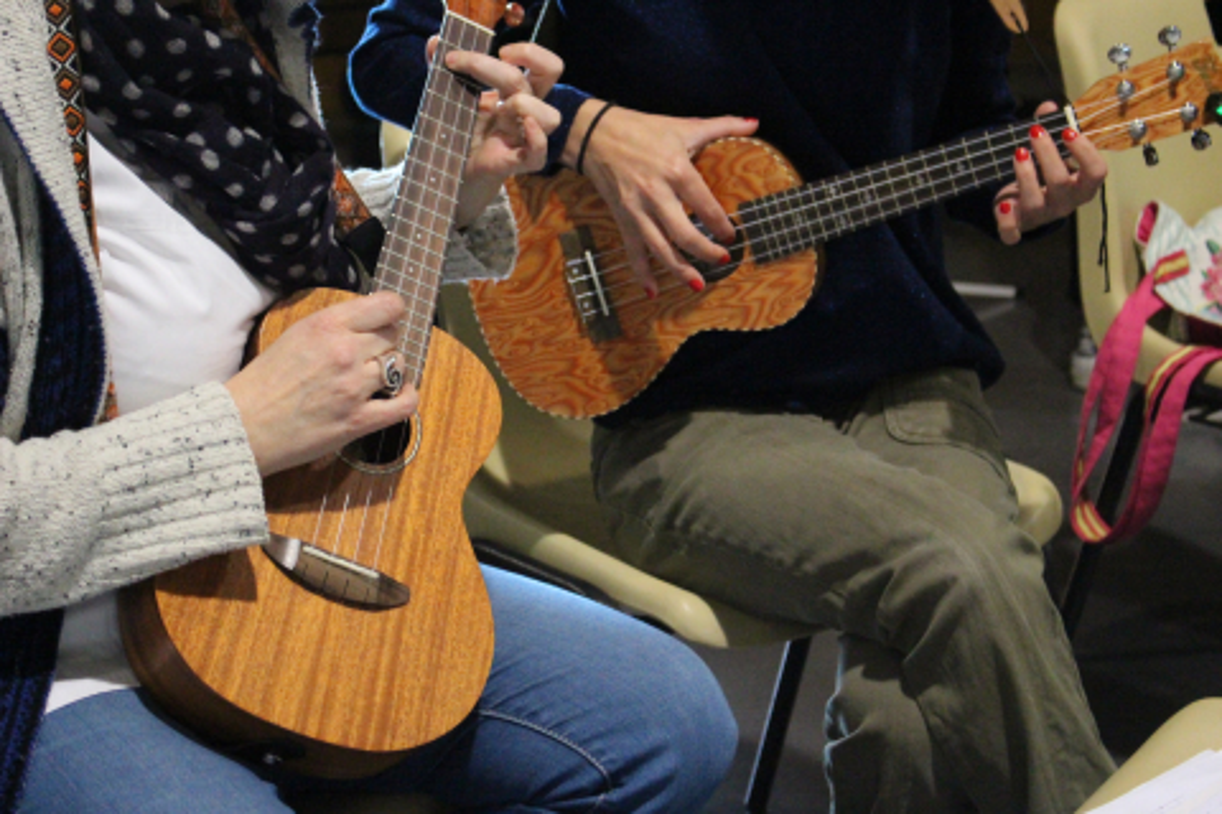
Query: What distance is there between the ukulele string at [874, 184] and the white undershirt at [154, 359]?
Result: 58.9 cm
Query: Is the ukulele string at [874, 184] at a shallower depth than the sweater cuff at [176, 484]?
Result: no
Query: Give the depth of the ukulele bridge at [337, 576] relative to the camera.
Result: 104.1 cm
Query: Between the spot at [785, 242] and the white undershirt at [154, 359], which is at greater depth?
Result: the spot at [785, 242]
